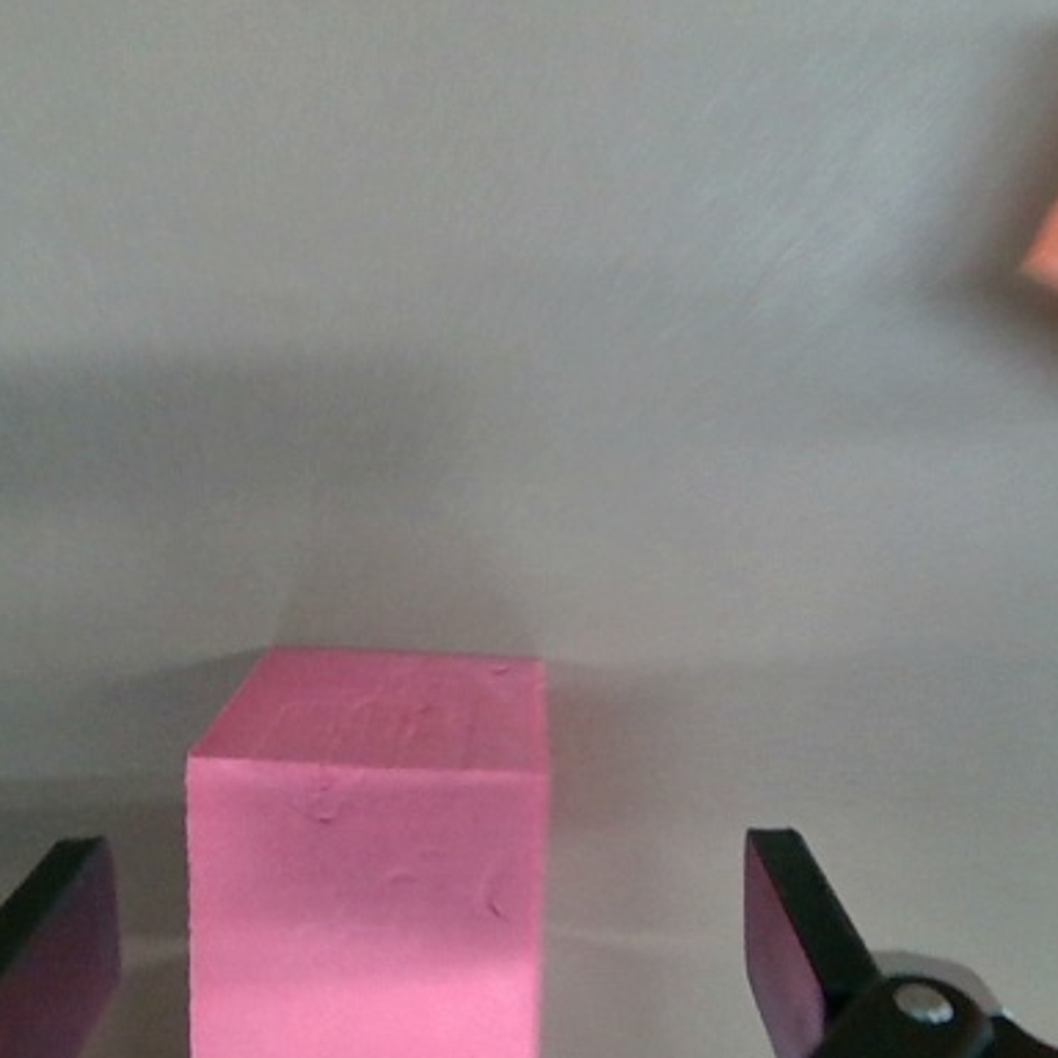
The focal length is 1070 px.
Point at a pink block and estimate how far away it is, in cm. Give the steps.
Location: (370, 789)
Edge pixels: (190, 863), (540, 877)
Apparent size = sqrt((540 - 190)**2 + (877 - 863)**2) = 350 px
Physical size ~ 5.6 cm
Distance = focal length * physical size / apparent size = 1070 * 5.6 / 350 = 17.1 cm
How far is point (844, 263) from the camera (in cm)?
21.9
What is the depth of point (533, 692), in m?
0.212
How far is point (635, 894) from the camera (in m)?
0.240
